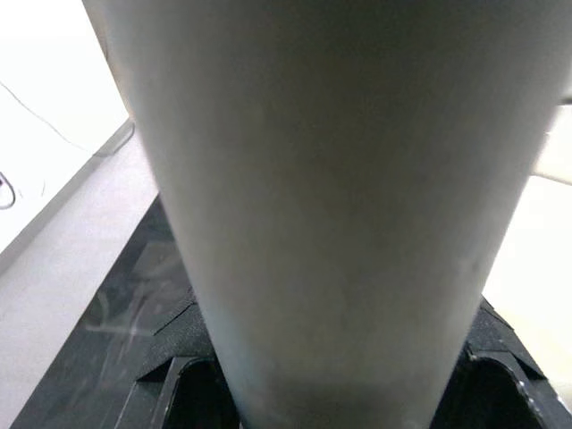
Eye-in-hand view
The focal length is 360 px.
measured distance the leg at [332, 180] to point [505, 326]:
2 inches
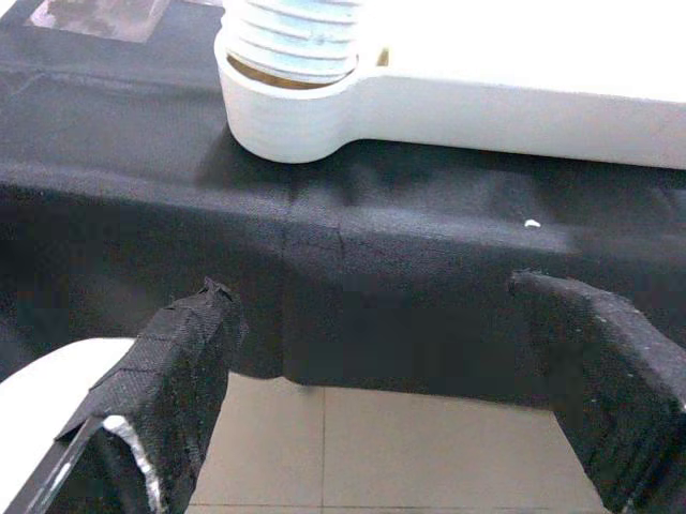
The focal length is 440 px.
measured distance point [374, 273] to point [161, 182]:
5 inches
